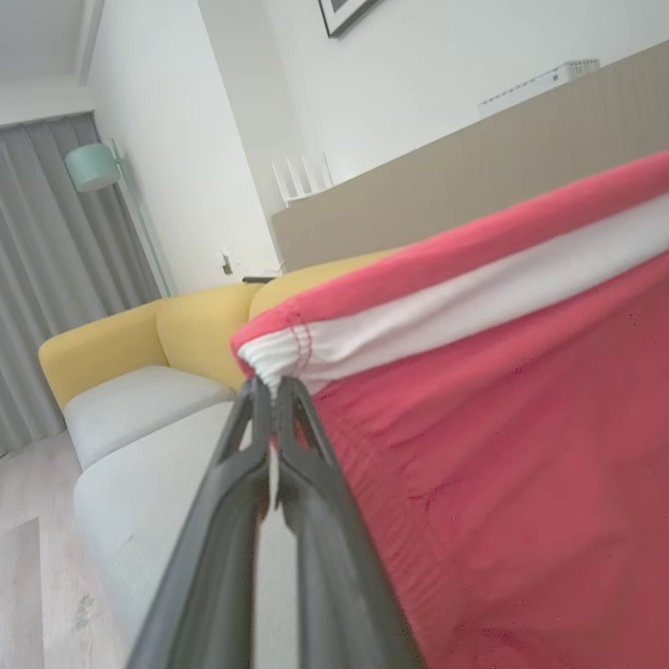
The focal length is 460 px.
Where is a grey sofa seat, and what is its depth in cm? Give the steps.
Location: (132, 410)
Opposite edges: (71, 437), (197, 376)
Size in pixels = √((197 - 71)² + (437 - 376)²) = 140 px
Physical size ≈ 55.1 cm
Depth = focal length × physical size / size in pixels = 460 × 55.1 / 140 = 181.0 cm
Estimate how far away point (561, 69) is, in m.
0.816
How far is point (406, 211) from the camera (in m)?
1.169
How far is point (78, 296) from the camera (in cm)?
321.3
